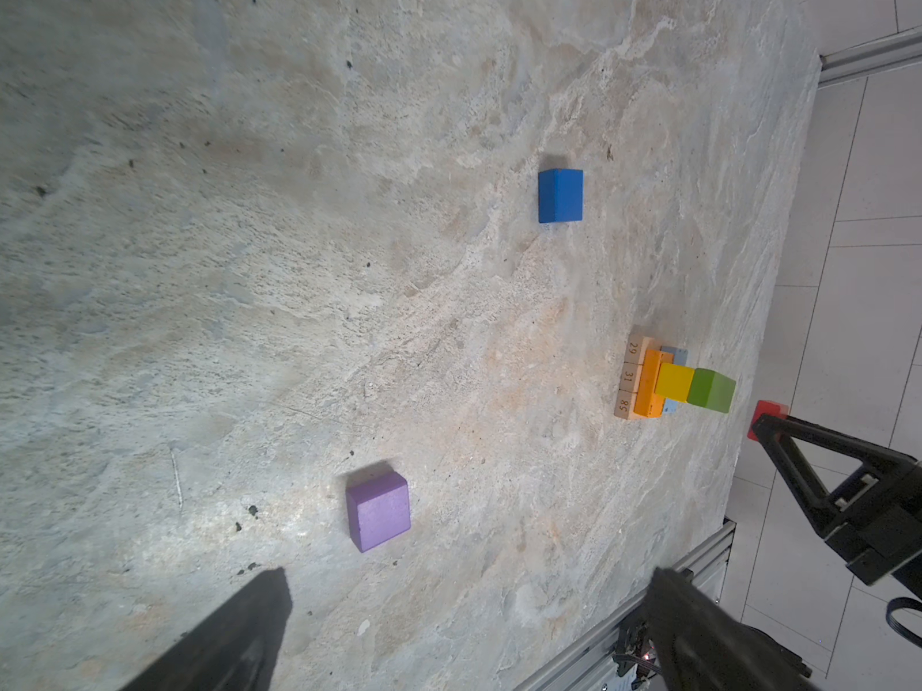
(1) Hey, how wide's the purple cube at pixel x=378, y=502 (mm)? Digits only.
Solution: 32
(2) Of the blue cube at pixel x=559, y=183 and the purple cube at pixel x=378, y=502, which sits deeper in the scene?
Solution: blue cube
